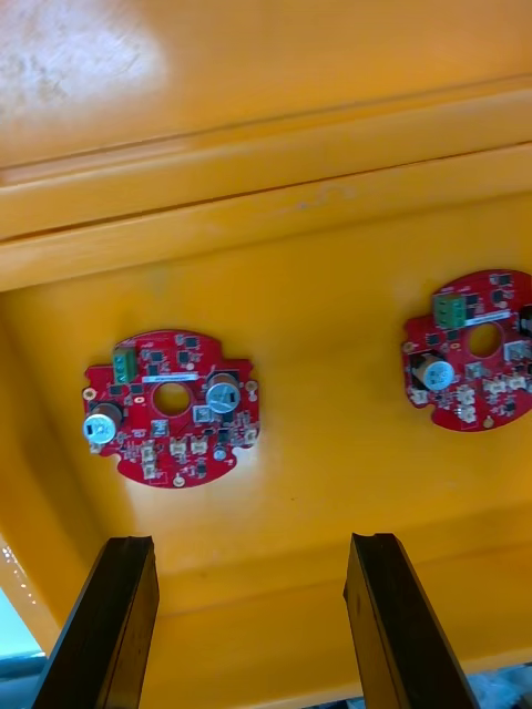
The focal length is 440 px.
Q: how wide would u say the green connector located at 124,362 is
A rough figure will do. Write numbers in words.
A: one centimetre
